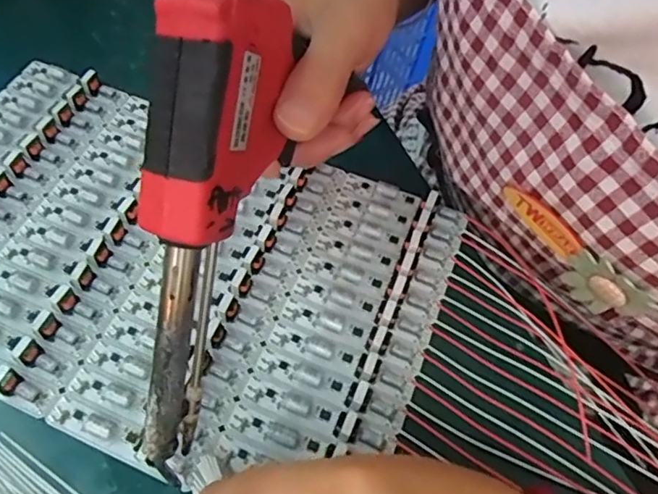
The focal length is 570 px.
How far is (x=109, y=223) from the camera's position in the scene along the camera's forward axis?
29.5 cm

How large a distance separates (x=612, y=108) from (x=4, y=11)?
429 millimetres

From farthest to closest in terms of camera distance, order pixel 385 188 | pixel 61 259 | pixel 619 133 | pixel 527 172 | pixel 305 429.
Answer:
1. pixel 385 188
2. pixel 61 259
3. pixel 305 429
4. pixel 527 172
5. pixel 619 133

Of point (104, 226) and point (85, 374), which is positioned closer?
point (85, 374)

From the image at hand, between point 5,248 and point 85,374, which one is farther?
point 5,248

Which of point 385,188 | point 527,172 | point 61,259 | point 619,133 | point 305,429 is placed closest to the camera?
point 619,133

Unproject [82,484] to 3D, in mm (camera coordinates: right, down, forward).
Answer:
(-107, 103, 243)

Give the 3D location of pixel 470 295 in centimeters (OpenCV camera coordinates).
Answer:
(7.5, 2.6, 31.1)

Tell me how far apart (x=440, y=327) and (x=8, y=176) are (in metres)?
0.254

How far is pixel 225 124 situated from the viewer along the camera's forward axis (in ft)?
0.594

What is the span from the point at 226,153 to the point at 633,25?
13.7 cm

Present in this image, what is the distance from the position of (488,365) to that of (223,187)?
17.2cm

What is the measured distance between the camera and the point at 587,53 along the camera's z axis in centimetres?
20.5

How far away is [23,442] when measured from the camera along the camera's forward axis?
24.7 centimetres

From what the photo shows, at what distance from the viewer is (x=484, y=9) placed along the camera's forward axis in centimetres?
22.4

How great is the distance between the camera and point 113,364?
26.8cm

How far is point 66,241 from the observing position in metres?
0.295

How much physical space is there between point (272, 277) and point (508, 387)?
12.8 cm

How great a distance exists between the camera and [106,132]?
341 millimetres

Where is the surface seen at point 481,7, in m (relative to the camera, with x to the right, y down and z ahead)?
(0.059, -0.094, 0.226)

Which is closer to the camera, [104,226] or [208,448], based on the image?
[208,448]

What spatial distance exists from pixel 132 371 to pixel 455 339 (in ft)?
0.526

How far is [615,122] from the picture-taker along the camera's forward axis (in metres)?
0.198
